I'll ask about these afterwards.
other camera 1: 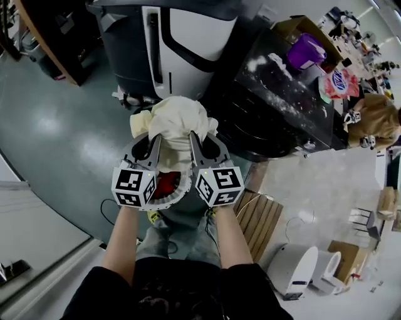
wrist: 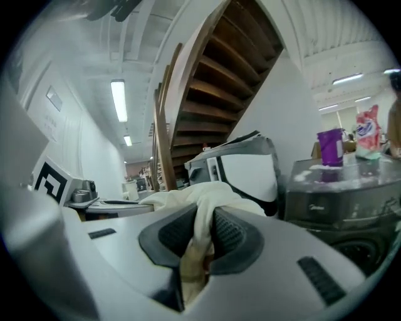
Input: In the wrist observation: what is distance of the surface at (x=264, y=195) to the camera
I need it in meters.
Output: Seen from the camera, the surface at (x=264, y=195) lies at a depth of 0.46 m.
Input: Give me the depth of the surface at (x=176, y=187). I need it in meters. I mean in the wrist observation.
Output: The surface at (x=176, y=187) sits 1.34 m from the camera.
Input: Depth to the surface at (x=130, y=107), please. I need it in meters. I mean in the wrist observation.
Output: The picture puts the surface at (x=130, y=107) at a depth of 1.77 m.
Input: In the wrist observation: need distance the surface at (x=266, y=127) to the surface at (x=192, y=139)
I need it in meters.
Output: In the real scene, the surface at (x=266, y=127) and the surface at (x=192, y=139) are separated by 1.25 m, point to point.
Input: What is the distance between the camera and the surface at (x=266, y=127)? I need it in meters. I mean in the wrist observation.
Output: From where the picture was taken, the surface at (x=266, y=127) is about 1.35 m away.
